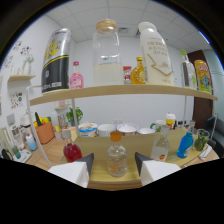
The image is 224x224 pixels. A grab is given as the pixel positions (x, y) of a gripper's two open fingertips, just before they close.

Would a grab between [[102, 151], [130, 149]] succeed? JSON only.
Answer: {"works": true}

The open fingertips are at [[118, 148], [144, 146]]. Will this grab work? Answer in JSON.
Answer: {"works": false, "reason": "finger_hits_object"}

